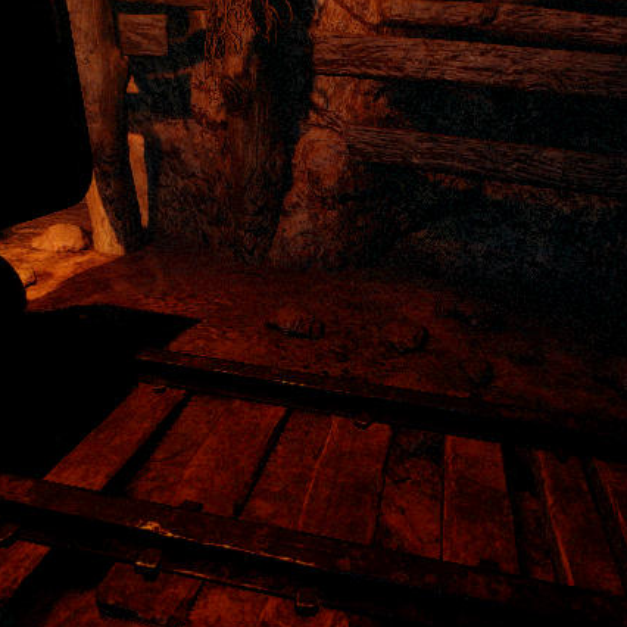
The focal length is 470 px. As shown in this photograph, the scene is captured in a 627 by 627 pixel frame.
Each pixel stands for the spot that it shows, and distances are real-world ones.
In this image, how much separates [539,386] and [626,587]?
114 cm

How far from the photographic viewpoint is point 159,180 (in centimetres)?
407

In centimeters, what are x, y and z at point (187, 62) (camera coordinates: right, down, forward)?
(-91, -185, 360)

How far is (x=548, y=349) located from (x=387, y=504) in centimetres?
174

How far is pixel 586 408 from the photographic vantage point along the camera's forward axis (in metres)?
2.24

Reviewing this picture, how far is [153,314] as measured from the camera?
8.34ft

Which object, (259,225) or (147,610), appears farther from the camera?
(259,225)

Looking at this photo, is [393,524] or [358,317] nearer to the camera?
[393,524]

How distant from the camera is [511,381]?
7.94 ft

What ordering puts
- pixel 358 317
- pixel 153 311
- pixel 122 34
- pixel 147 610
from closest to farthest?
pixel 147 610 < pixel 153 311 < pixel 358 317 < pixel 122 34

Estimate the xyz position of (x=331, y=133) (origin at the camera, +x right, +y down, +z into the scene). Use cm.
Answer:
(14, -120, 315)

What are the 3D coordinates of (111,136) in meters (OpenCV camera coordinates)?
(-1.33, -1.19, 3.31)

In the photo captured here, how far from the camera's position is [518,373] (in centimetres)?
251

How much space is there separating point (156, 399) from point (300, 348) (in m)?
0.76

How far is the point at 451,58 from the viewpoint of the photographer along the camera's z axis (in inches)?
111

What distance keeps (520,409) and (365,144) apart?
2127mm

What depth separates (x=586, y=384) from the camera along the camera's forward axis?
2.42 metres

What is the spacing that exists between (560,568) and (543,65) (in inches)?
107

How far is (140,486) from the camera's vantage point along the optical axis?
164 centimetres

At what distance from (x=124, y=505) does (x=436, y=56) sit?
2869 mm

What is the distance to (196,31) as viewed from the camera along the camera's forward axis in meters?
3.47

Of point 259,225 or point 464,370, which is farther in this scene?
point 259,225

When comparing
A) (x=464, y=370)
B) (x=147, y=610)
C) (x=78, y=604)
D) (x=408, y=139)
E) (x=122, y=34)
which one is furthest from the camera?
(x=122, y=34)
